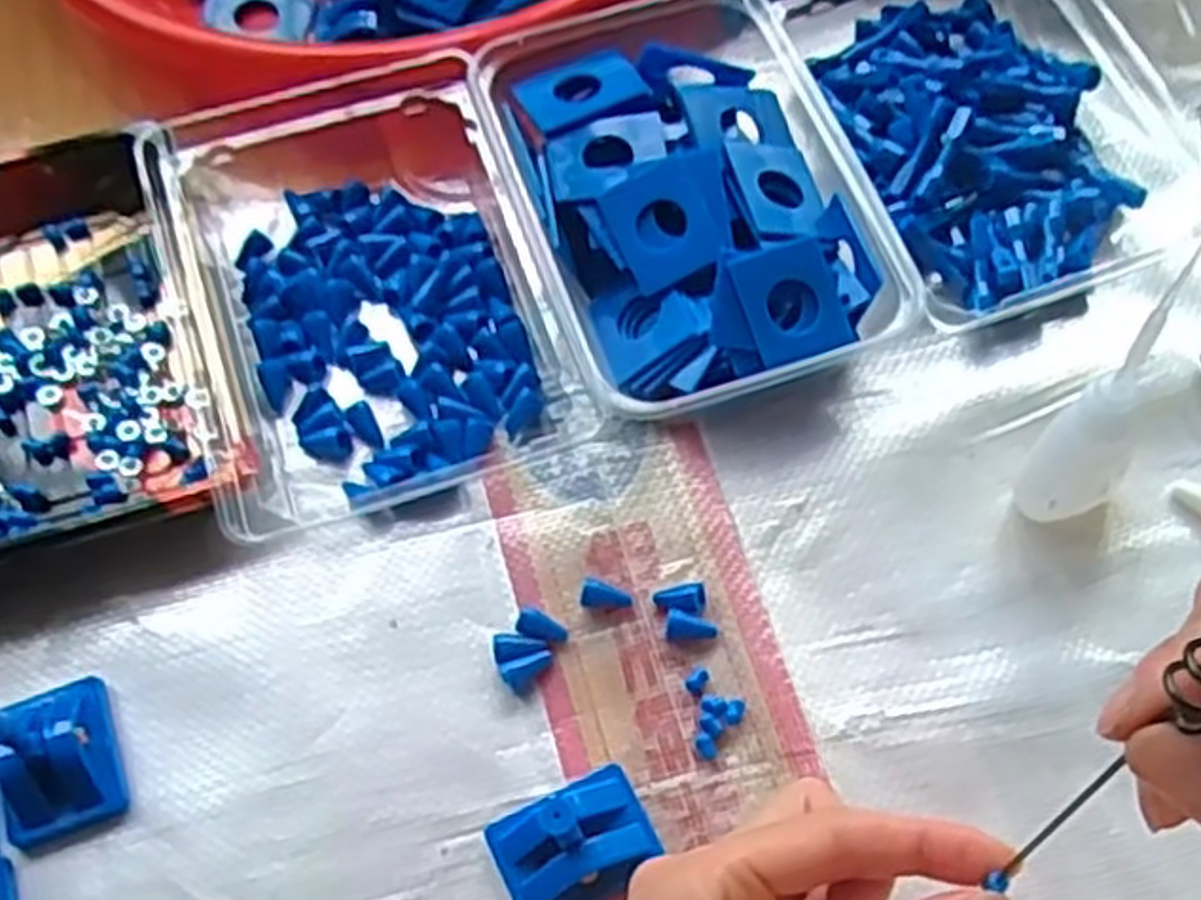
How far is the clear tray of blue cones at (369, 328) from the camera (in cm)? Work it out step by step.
Opposite edges: (310, 86), (416, 503)
Physical size ≈ 14.9 cm
Size in the image = √((416 - 310)² + (503 - 86)²) = 430 px
Focal length ≈ 1180 px
Distance = focal length × physical size / size in the image = 1180 × 14.9 / 430 = 40.9 cm
